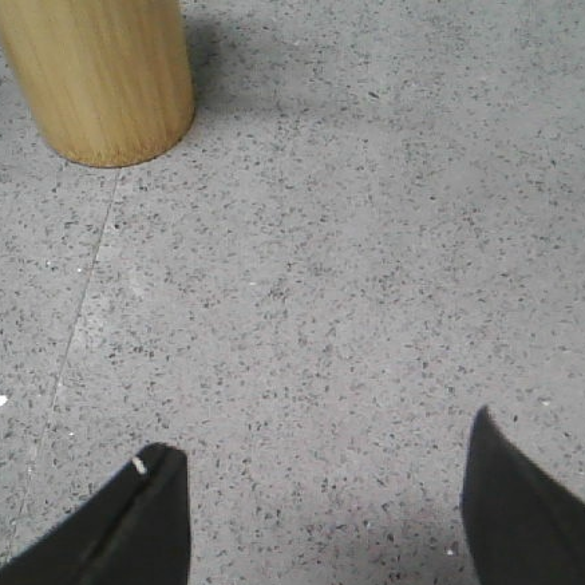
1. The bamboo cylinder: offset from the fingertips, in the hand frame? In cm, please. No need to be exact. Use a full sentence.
From the current fingertip position, the bamboo cylinder is reached by moving 9 cm to the left, 7 cm up and 19 cm forward.
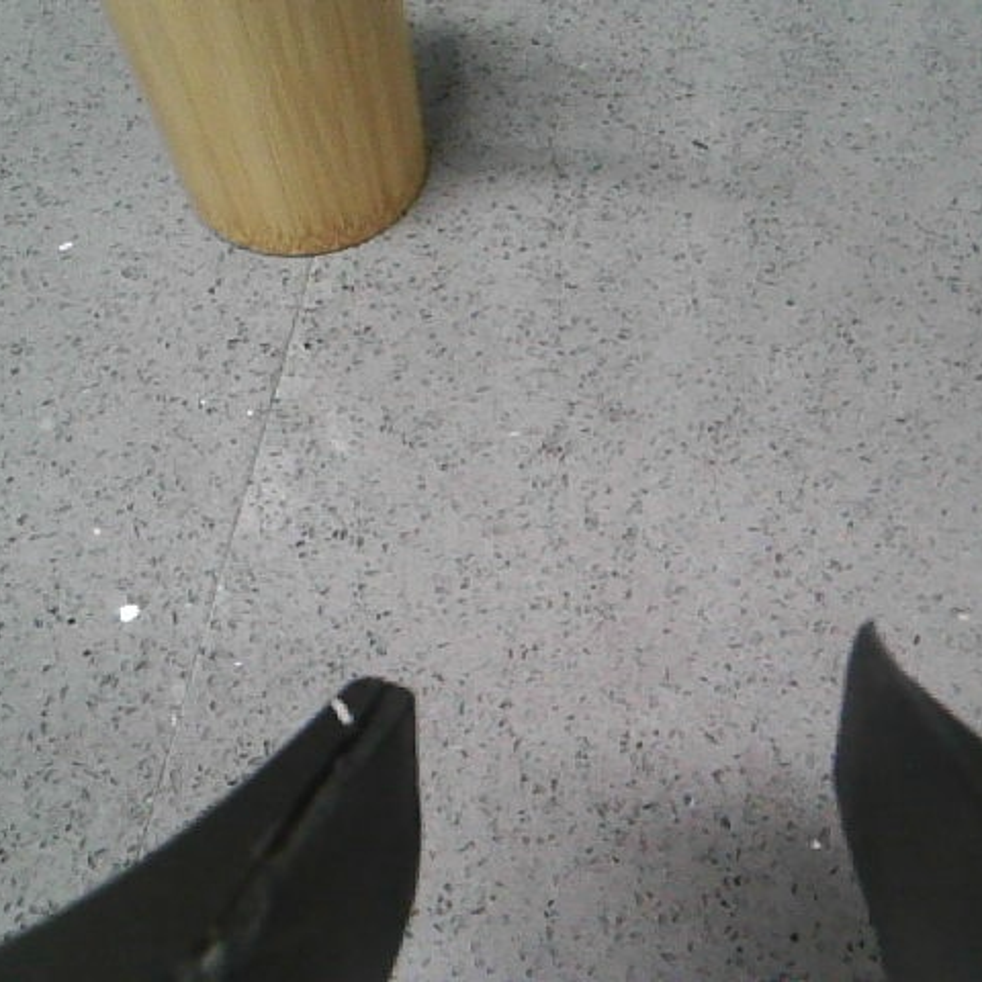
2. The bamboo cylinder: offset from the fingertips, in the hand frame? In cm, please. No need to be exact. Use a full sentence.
From the current fingertip position, the bamboo cylinder is reached by moving 9 cm to the left, 7 cm up and 19 cm forward.
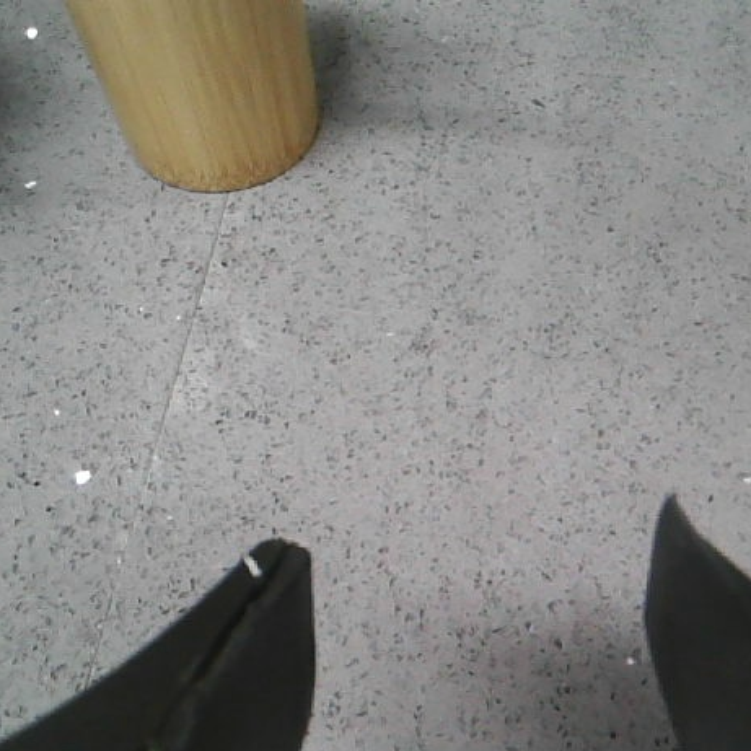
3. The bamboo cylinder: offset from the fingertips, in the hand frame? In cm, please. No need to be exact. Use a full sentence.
From the current fingertip position, the bamboo cylinder is reached by moving 9 cm to the left, 7 cm up and 20 cm forward.
